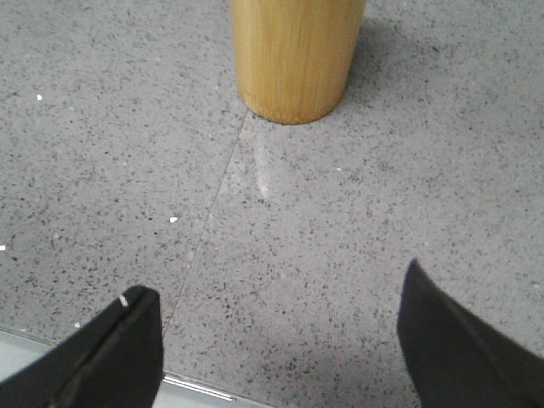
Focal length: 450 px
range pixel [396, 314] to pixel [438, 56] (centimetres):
20.6
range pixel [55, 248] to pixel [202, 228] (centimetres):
8.8
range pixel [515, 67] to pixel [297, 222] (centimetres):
21.4
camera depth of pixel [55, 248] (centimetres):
27.5
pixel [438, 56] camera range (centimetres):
34.9
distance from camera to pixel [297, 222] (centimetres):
28.5
